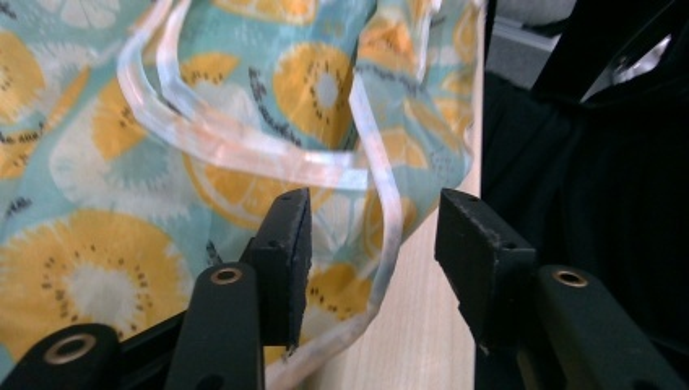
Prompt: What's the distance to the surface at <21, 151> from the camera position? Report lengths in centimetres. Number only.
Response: 15.0

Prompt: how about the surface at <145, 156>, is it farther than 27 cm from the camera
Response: No

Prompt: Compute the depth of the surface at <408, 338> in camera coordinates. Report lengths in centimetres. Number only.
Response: 16.5

